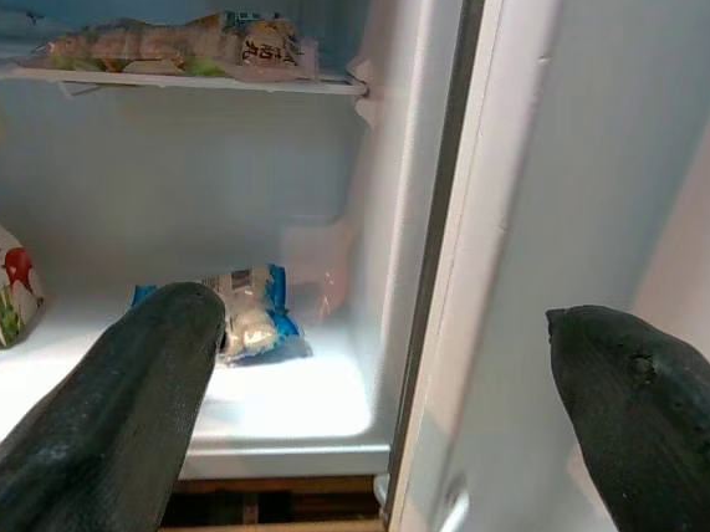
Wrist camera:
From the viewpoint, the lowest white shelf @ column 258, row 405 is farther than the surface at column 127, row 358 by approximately 0.26 meters.
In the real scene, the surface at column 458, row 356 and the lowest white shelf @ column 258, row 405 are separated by 0.20 meters, point to point.
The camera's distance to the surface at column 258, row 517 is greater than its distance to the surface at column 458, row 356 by 0.14 meters.
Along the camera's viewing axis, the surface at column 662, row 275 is 0.14 meters out.
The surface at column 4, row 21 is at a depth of 0.41 meters.
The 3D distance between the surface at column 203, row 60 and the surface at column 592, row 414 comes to 0.29 meters.
